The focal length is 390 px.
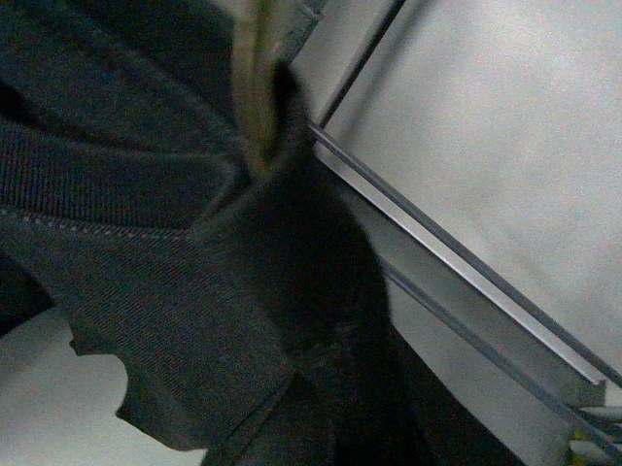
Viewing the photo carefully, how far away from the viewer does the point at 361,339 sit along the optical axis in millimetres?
78

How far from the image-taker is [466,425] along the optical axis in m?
0.060

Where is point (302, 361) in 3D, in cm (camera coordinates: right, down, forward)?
(-0.2, 2.4, 7.4)

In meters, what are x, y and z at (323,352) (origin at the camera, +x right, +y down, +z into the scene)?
(0.002, 0.022, 0.075)

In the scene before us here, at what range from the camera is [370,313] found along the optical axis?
85mm

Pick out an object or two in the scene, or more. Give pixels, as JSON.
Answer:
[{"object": "clothes", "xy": [146, 272]}, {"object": "tan strip", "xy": [256, 87]}]

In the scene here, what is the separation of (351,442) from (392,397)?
0.035 feet

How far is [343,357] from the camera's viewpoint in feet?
0.244

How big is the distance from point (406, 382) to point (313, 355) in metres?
0.018

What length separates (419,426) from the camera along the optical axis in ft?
0.199

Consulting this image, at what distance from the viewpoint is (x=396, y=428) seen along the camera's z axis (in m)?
0.064

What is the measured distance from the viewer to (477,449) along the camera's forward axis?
5.8 cm

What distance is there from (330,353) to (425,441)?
0.023 meters

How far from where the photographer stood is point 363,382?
7.0 centimetres
